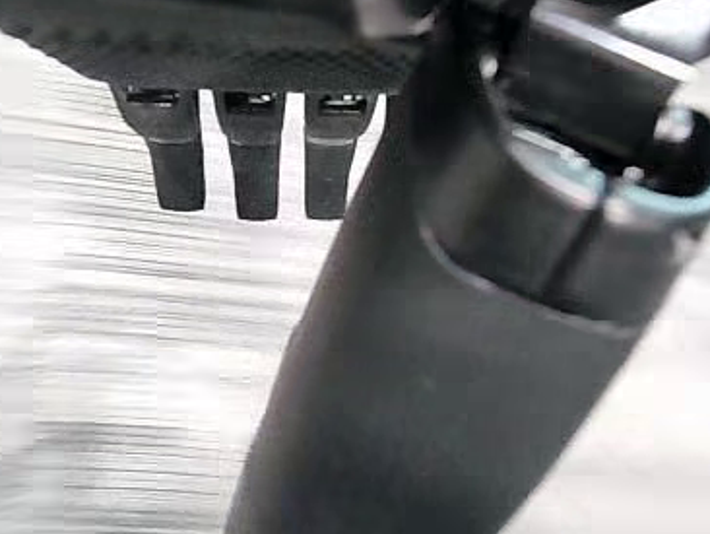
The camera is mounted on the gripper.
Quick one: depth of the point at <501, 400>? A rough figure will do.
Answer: ~7 cm
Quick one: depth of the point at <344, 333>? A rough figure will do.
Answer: ~7 cm
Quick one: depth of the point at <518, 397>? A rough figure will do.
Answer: ~6 cm
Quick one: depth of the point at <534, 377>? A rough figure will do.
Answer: ~6 cm
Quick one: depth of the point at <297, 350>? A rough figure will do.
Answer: ~8 cm
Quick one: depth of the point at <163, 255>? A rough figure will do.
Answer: ~55 cm
